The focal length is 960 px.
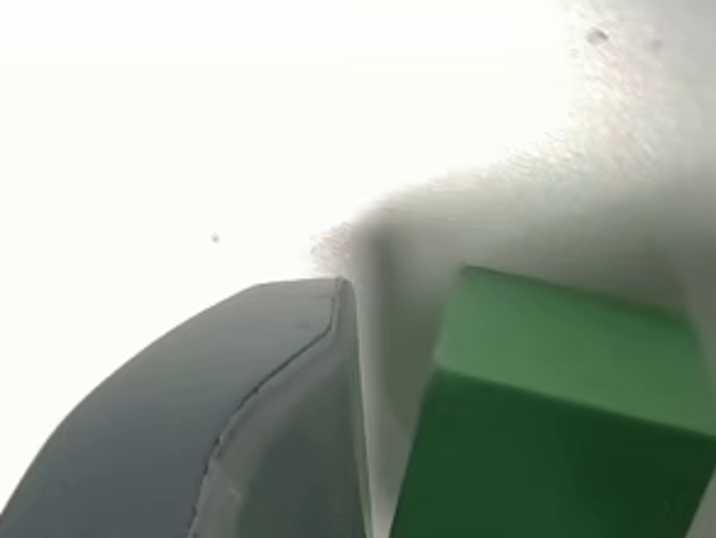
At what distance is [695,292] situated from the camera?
15.6 centimetres

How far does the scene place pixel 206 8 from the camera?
0.155 meters

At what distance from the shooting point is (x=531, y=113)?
0.152 m

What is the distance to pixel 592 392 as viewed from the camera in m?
0.122

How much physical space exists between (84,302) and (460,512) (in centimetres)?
8.9

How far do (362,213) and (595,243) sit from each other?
0.126 ft

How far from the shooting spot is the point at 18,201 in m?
0.174

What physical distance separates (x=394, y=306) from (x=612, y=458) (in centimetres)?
5.7

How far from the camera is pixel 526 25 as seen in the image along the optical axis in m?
0.147

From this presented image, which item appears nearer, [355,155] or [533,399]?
[533,399]

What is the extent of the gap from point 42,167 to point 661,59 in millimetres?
104

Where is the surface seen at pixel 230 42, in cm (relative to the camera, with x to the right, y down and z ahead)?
(-2.0, -3.6, 15.6)

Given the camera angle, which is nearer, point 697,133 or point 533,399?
point 533,399

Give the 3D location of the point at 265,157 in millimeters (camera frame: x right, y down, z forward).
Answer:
(-16, -18, 162)

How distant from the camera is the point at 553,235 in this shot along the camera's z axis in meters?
0.158

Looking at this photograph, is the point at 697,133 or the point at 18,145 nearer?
the point at 697,133

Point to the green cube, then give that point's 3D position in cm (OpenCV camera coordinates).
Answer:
(546, 478), at (2.4, 2.7, 12.2)

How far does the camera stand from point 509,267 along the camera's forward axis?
161 millimetres
